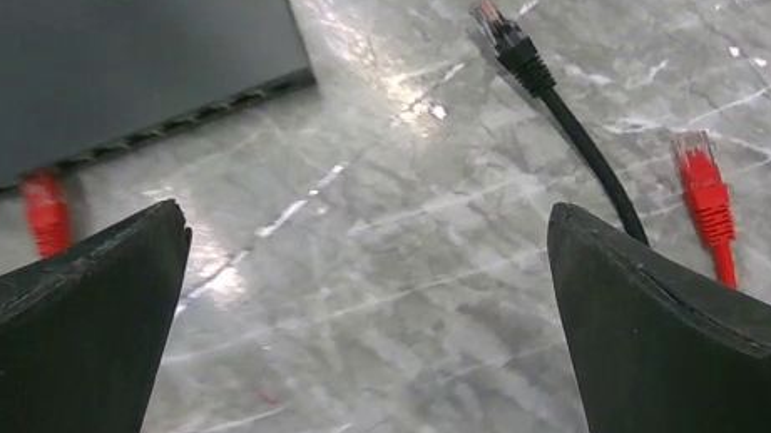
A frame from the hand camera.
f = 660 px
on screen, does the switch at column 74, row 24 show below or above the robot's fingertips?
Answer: above
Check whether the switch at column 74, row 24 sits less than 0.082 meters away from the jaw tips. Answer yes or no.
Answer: no
